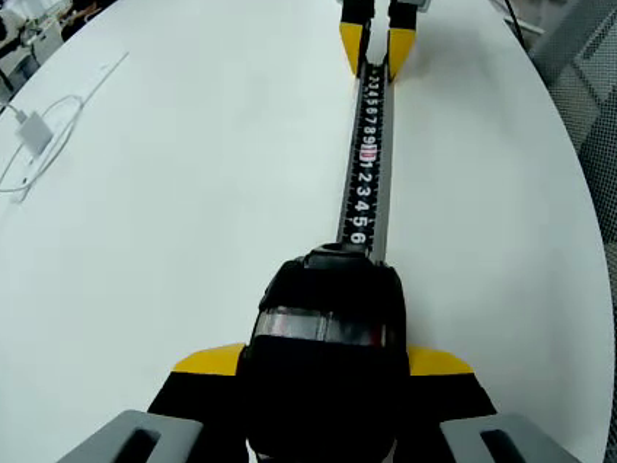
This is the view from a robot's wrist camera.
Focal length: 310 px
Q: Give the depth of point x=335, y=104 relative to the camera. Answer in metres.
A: Point x=335, y=104 sits 0.237 m from the camera.
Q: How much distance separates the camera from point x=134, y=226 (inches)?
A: Point x=134, y=226 is at a depth of 8.3 in.
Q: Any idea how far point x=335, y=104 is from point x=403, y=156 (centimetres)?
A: The direct distance between point x=335, y=104 and point x=403, y=156 works out to 7.7 cm.
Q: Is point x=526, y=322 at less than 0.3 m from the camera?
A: yes
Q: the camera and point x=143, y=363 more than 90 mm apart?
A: yes
